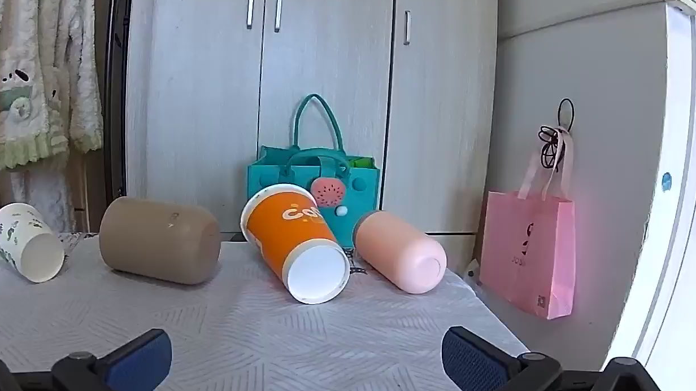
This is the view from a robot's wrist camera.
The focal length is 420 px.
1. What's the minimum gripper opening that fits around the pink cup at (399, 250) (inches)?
For the pink cup at (399, 250), the width is 2.3 in.
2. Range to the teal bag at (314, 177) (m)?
The z-distance from the camera to the teal bag at (314, 177) is 0.908 m.
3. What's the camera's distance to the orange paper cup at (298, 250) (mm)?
The range from the camera to the orange paper cup at (298, 250) is 355 mm.
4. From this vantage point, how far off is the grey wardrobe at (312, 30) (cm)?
The z-distance from the camera to the grey wardrobe at (312, 30) is 99.4 cm.
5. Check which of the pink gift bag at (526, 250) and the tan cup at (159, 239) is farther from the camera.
Given the pink gift bag at (526, 250) and the tan cup at (159, 239), the farther one from the lens is the pink gift bag.
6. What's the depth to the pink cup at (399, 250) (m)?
Looking through the camera, the pink cup at (399, 250) is about 0.393 m away.
